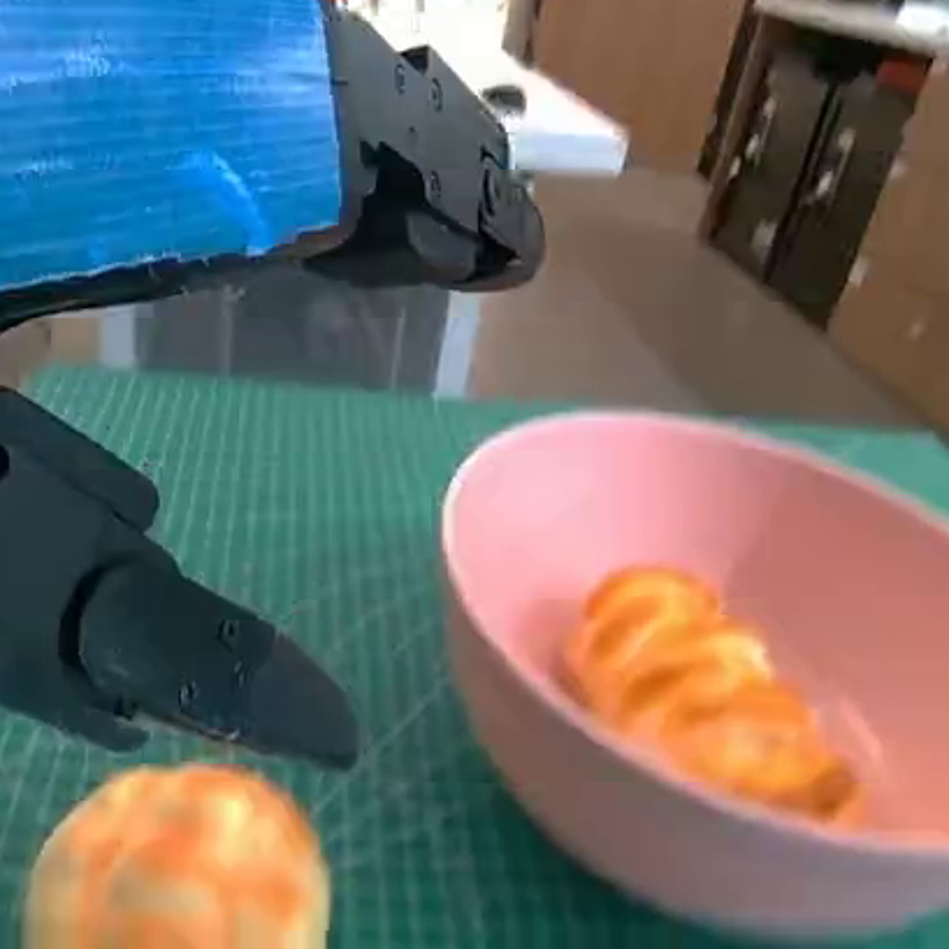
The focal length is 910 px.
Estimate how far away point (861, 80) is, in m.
2.476
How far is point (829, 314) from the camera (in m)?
2.504
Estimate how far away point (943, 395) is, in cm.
206.9
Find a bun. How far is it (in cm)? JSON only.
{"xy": [179, 861], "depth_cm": 21.4}
